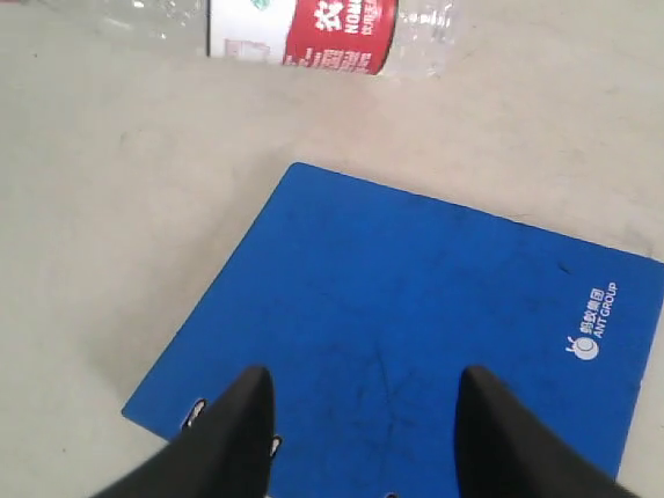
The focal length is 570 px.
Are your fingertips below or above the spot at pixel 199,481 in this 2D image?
above
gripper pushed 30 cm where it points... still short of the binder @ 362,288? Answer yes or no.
no
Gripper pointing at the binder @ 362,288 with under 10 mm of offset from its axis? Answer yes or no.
no
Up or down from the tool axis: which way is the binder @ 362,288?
down
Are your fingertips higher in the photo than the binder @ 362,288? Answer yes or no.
no
